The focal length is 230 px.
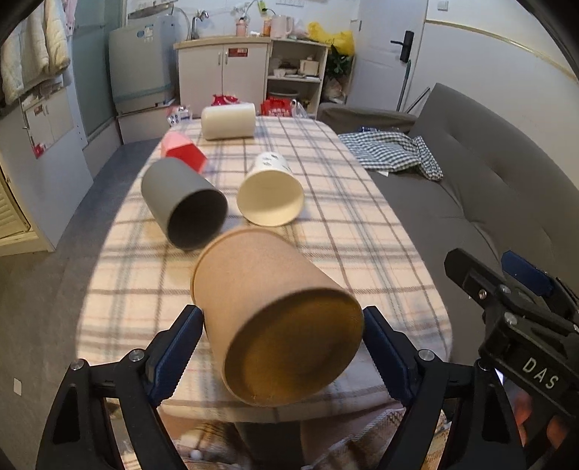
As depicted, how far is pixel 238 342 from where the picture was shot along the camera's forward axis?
0.08 metres

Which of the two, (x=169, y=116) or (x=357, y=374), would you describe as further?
(x=169, y=116)

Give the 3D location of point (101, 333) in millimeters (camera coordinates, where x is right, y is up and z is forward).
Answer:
(-176, -90, 147)

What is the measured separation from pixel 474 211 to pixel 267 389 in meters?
0.99

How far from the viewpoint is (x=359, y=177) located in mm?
376

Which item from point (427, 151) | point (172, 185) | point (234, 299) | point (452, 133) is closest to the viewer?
point (234, 299)

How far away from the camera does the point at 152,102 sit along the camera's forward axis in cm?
137.3

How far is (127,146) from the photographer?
1.49 metres

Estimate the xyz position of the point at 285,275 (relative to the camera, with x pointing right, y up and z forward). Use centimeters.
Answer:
(-0.2, -1.7, 9.7)

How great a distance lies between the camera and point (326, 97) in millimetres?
1973

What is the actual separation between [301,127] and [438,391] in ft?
1.81

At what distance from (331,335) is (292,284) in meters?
0.04

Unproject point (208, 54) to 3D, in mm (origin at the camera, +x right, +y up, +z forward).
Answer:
(-605, 1408, 1288)

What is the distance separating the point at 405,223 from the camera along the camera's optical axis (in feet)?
2.11

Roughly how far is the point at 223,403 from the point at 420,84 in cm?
162.0

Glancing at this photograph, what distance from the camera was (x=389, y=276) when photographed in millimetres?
238

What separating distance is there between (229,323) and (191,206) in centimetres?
19.9

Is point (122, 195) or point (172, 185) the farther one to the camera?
point (122, 195)

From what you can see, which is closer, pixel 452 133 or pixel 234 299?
pixel 234 299

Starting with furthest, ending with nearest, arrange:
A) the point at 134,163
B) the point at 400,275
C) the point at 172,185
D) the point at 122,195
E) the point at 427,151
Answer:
the point at 134,163 > the point at 122,195 > the point at 427,151 > the point at 400,275 > the point at 172,185

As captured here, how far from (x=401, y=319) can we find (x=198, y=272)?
0.19m

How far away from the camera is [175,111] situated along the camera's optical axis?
1.46 meters

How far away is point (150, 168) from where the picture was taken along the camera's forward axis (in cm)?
22.5
